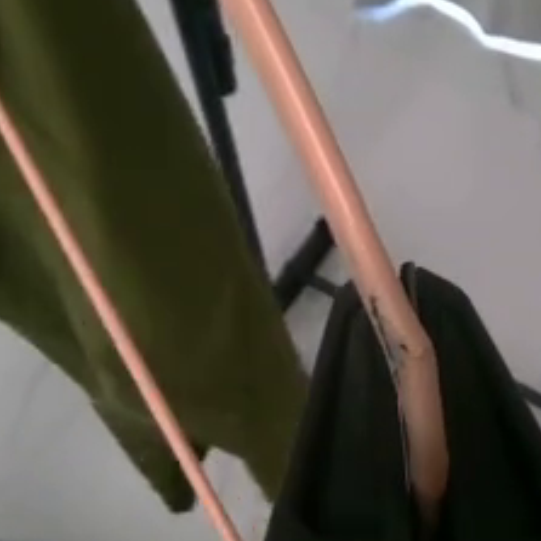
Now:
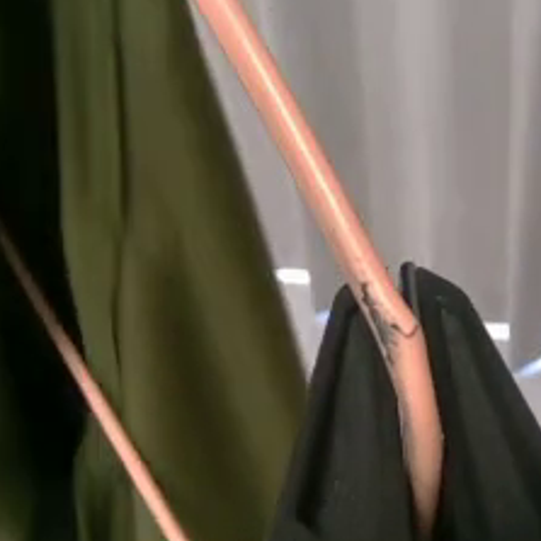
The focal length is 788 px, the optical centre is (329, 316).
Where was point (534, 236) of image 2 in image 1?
out of view
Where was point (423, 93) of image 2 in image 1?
out of view
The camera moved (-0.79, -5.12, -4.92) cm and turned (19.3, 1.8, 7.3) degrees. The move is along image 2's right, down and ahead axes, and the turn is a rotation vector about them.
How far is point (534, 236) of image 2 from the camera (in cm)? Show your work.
Match in image 1: out of view, so can't triangulate
Estimated depth ≈ 127.9 cm
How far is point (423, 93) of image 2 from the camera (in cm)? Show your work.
Match in image 1: out of view, so can't triangulate
Estimated depth ≈ 123.5 cm
